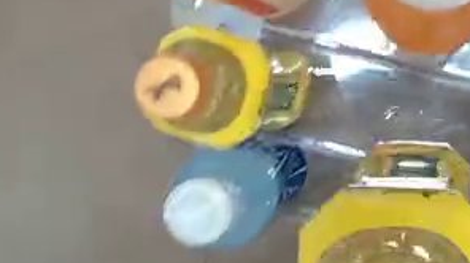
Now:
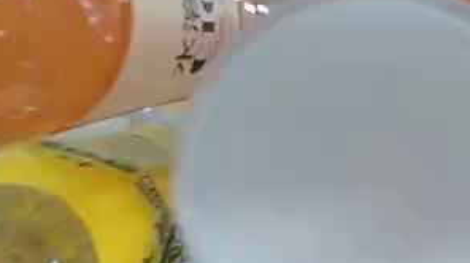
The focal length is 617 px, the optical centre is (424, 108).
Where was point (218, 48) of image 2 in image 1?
out of view
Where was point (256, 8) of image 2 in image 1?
out of view
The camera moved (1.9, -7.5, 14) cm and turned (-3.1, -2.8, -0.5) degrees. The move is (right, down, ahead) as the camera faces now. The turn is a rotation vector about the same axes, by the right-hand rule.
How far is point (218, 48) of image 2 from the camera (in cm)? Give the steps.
In image 1: out of view, so can't triangulate
Estimated depth: about 20.7 cm
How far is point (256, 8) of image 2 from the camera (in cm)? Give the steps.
In image 1: out of view, so can't triangulate
Estimated depth: about 24.8 cm
